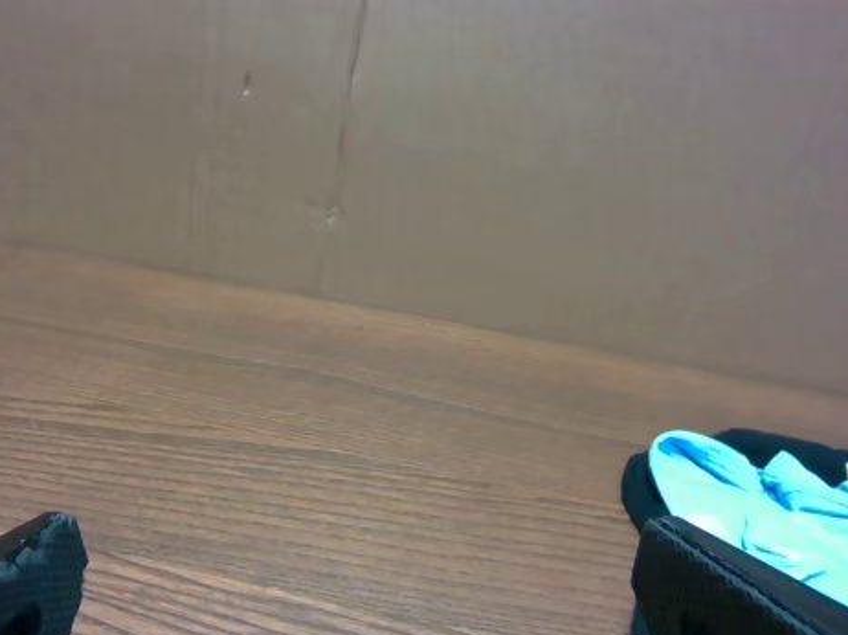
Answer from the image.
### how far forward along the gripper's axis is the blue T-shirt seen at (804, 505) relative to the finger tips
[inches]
9.4 inches

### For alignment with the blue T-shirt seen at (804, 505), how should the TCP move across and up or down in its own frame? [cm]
right 29.6 centimeters and down 19.9 centimeters

